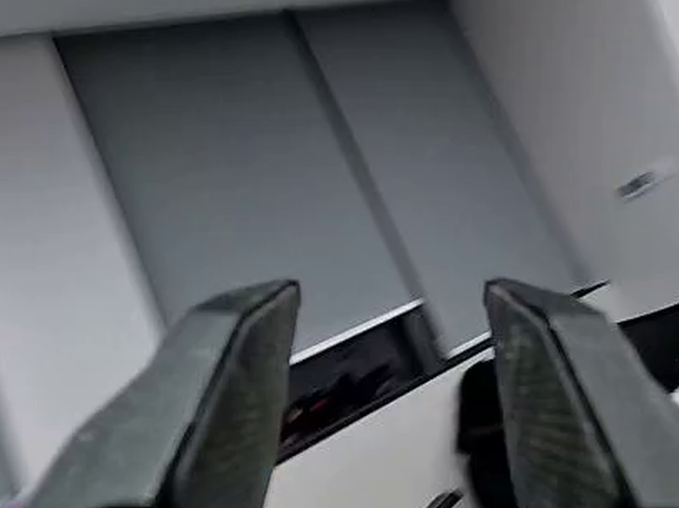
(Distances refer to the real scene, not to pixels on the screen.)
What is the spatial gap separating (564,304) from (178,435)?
0.180ft

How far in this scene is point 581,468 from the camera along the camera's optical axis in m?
0.055

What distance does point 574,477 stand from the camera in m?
0.058

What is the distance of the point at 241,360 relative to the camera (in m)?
0.069

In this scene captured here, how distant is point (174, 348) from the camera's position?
0.068 meters

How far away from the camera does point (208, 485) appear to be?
0.060 metres

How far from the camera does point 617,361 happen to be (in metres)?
0.061

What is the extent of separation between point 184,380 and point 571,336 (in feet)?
0.163

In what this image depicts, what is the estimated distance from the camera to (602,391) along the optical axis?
0.188 ft

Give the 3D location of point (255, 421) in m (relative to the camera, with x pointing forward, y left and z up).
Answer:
(0.074, 0.012, -0.025)

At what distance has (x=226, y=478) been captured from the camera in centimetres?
6.6

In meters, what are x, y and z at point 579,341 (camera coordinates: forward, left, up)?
(0.064, -0.031, -0.012)

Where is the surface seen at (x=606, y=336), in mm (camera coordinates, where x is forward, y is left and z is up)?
(65, -36, -11)

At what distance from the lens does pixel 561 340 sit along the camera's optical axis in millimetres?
64

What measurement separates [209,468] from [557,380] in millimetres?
44
